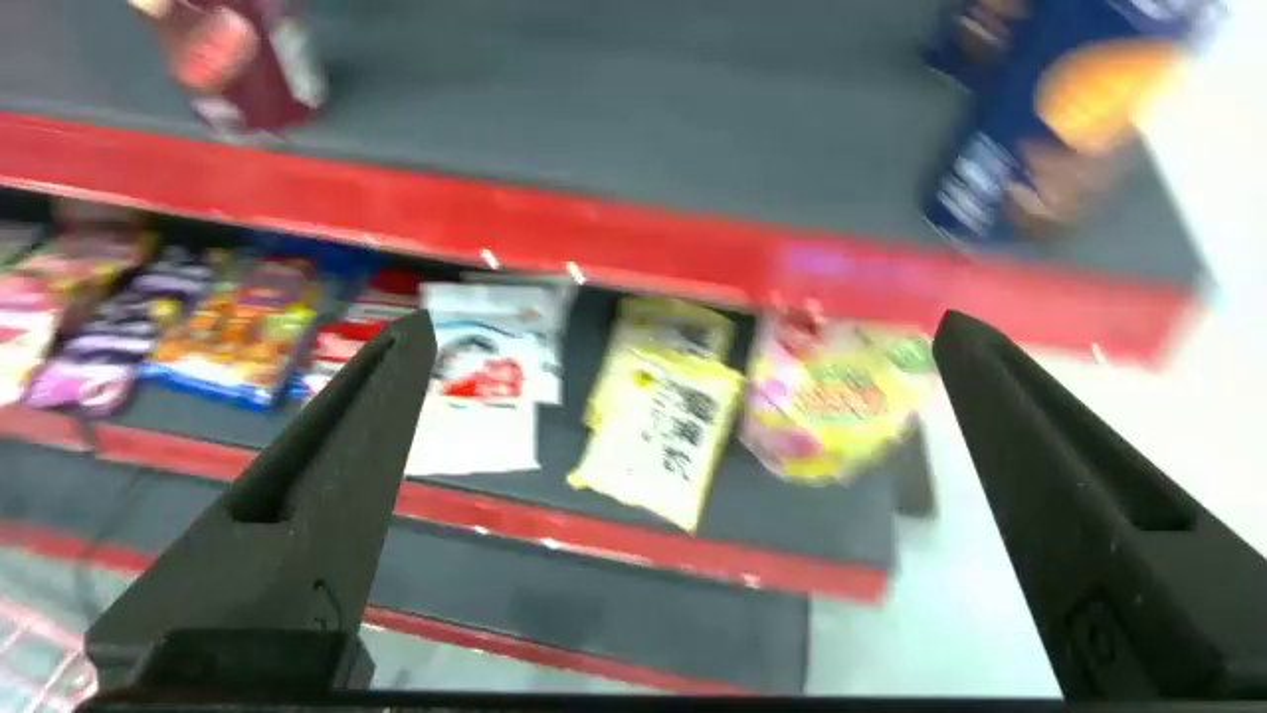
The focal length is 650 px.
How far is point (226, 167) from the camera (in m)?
0.343
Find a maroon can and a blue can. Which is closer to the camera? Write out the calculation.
Maroon can: pixel (248, 76), depth ~ 30.3 cm
Blue can: pixel (1022, 175), depth ~ 26.5 cm
Depths: 26.5 < 30.3
Closer to the camera: blue can
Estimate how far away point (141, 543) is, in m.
1.051
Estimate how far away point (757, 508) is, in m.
0.673
